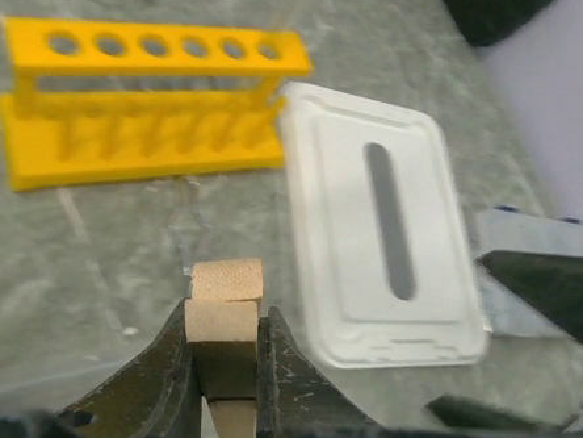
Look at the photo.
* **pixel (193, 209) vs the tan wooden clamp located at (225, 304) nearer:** the tan wooden clamp located at (225, 304)
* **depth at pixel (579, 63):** 76 cm
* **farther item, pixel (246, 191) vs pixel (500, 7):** pixel (500, 7)
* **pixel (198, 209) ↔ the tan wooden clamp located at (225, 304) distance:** 37 cm
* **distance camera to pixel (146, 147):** 46 cm
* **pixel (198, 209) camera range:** 49 cm
